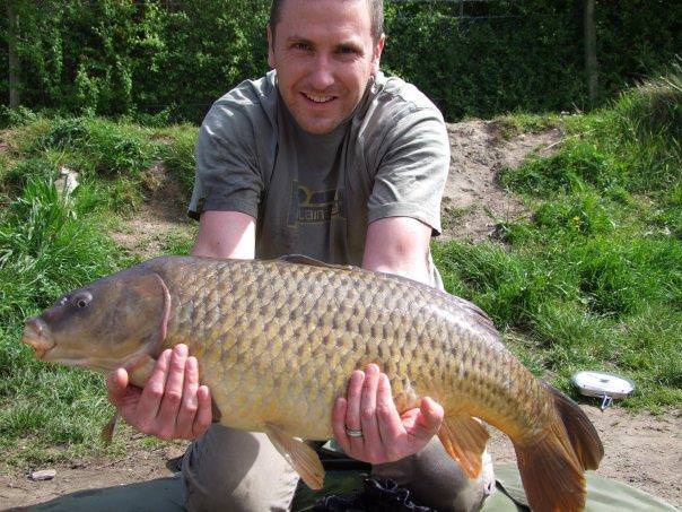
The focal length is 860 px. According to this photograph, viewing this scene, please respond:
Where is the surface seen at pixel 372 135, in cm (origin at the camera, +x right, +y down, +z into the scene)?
(8, -32, 228)

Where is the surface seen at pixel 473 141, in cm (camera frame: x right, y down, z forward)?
(91, -78, 588)

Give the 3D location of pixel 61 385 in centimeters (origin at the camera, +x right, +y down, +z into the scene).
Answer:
(-107, 50, 327)

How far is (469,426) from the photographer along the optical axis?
1893 mm

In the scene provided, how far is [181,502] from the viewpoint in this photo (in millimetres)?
2414

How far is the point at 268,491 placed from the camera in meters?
2.13

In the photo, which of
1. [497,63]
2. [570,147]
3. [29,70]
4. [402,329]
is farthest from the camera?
[497,63]

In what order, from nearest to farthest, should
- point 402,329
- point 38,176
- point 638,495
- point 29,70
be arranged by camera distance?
point 402,329, point 638,495, point 38,176, point 29,70

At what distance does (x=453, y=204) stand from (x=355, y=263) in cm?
292

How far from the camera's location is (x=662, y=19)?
30.2ft

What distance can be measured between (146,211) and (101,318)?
3344 mm

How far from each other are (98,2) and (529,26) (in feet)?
15.1

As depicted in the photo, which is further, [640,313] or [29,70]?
[29,70]

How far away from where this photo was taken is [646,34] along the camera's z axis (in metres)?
9.21

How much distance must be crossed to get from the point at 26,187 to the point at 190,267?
10.2ft

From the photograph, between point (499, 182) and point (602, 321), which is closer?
point (602, 321)

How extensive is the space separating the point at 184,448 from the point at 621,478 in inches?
57.9

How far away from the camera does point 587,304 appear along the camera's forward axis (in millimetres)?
4129

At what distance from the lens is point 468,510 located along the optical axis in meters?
2.28

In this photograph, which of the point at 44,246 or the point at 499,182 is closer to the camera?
the point at 44,246

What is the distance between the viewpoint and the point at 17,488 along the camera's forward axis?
268 centimetres

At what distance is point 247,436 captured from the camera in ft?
7.14

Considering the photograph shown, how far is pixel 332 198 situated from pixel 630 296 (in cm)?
231
